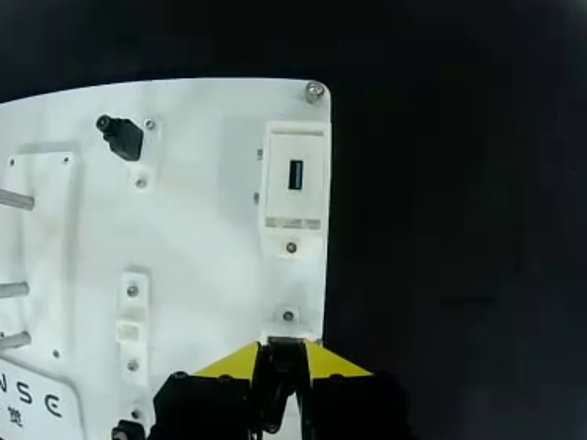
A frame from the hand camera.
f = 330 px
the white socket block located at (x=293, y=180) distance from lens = 13.4 centimeters.
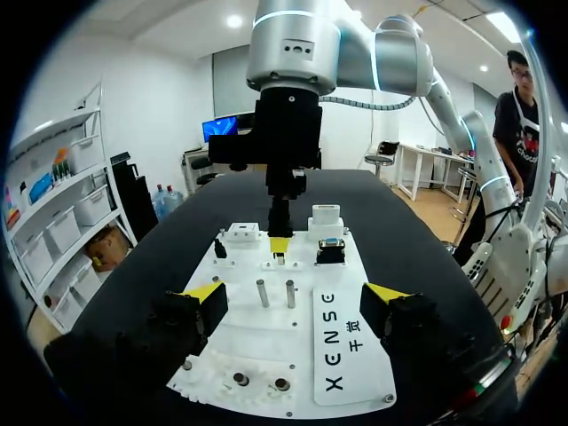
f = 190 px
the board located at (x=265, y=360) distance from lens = 13.6 centimeters.
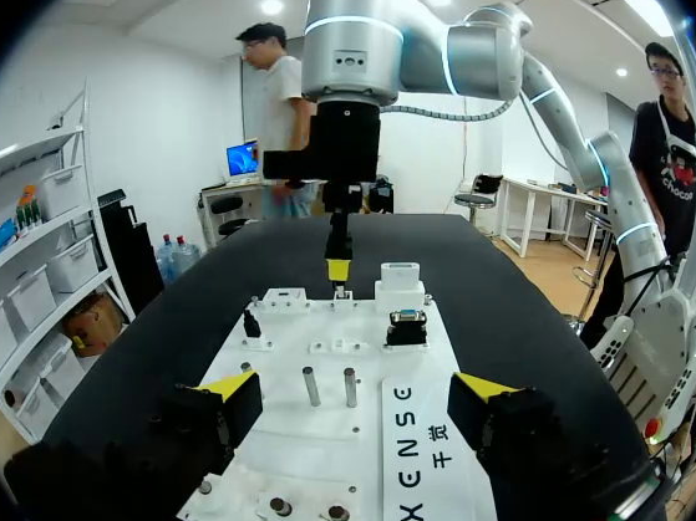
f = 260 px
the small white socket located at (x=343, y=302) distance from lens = 32.0 centimeters.
